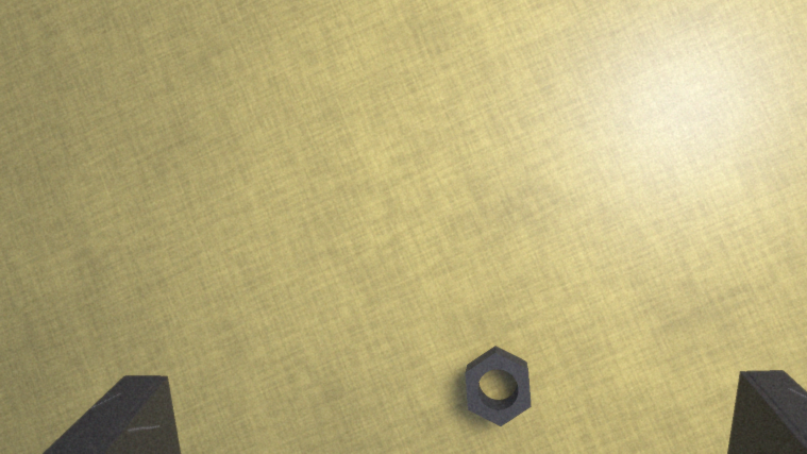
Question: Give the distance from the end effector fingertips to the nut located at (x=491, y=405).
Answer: 206 millimeters

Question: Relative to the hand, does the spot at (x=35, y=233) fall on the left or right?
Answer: Left

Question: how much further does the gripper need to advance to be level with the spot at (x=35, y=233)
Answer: 228 millimeters

